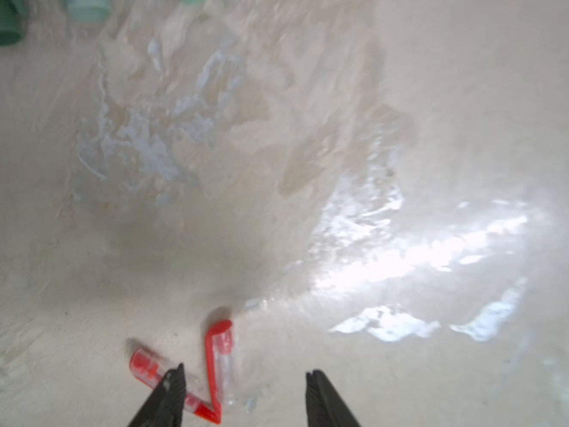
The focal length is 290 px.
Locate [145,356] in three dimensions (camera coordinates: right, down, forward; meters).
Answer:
(-0.063, 0.060, 0.121)

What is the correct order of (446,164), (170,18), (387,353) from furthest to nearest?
1. (387,353)
2. (446,164)
3. (170,18)

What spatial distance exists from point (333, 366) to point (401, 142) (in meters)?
0.092

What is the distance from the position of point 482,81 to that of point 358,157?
4.3 cm

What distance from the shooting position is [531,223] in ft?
0.388

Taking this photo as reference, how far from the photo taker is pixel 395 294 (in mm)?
123

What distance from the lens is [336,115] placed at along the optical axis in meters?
0.102

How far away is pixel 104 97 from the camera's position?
0.308ft

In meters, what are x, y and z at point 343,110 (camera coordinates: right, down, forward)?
(0.019, -0.032, 0.102)

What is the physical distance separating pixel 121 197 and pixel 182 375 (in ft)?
0.278

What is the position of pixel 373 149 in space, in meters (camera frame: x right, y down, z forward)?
(0.030, -0.021, 0.106)

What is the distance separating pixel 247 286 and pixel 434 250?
0.074 m

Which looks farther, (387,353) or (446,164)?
(387,353)

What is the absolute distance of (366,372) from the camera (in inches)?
5.27

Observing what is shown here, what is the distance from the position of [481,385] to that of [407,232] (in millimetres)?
79

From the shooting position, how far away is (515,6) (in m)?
0.098

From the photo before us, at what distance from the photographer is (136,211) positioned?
10.6cm

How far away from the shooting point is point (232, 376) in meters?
0.131

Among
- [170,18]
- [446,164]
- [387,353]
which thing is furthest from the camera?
[387,353]

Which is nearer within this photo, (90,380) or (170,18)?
(170,18)

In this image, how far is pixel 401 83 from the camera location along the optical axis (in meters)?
0.101
